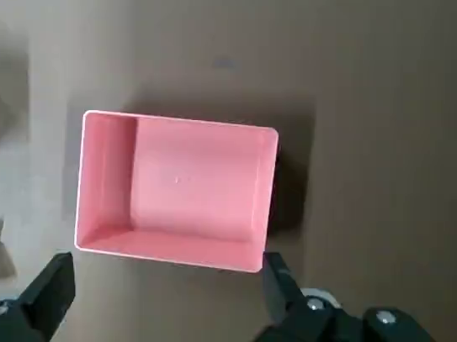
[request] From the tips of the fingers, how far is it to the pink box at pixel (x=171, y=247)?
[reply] 17.6 inches
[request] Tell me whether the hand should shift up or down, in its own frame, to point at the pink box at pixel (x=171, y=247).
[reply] down
